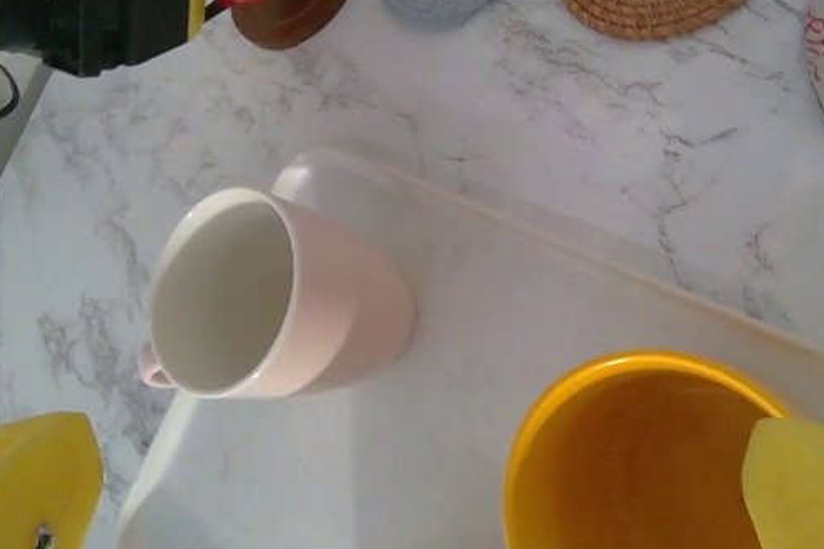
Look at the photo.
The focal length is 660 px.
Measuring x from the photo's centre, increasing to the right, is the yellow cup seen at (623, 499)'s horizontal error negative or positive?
Positive
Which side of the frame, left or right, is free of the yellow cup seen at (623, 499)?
Left
